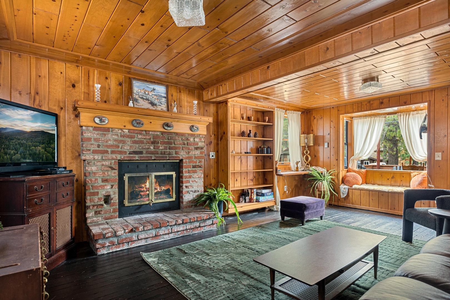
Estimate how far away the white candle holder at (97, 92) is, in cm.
335.9
